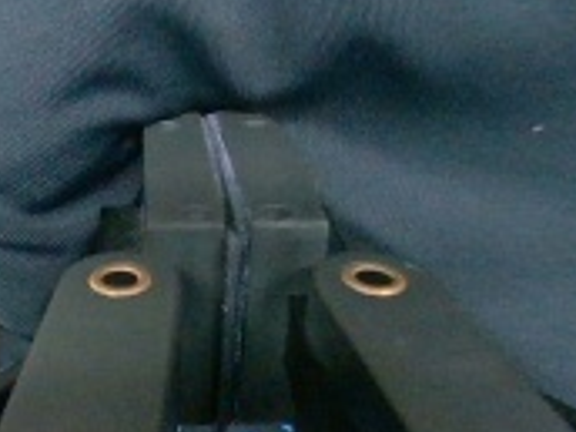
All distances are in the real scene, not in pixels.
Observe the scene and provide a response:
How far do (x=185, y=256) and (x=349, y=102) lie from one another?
0.051 metres

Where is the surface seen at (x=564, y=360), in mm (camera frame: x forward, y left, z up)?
(142, -48, -26)

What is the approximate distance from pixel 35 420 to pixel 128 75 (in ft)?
0.219

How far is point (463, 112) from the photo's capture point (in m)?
0.128

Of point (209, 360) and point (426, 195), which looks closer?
point (209, 360)

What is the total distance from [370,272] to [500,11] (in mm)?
70

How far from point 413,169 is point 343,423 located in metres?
0.065

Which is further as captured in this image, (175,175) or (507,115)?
(507,115)

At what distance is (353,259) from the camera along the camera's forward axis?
8.6 cm

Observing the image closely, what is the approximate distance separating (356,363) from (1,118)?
0.070 metres

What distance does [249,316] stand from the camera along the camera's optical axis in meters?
0.090

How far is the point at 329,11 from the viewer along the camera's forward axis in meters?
0.127

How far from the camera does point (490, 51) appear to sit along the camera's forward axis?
13.3 centimetres

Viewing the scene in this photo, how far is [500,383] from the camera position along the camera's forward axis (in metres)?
0.068

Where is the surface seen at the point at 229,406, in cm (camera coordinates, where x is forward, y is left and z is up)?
(9.4, 0.8, -2.4)

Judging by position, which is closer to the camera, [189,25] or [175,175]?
[175,175]

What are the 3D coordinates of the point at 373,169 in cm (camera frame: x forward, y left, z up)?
(12.9, -1.4, 0.8)

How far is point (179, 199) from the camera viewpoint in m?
0.089

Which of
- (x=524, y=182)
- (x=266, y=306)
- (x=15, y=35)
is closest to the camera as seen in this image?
(x=266, y=306)

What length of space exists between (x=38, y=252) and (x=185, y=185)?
40 millimetres

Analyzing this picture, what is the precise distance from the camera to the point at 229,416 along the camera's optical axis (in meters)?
0.095

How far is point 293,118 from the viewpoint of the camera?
0.412 ft

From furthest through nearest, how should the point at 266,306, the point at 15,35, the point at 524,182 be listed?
the point at 524,182 → the point at 15,35 → the point at 266,306
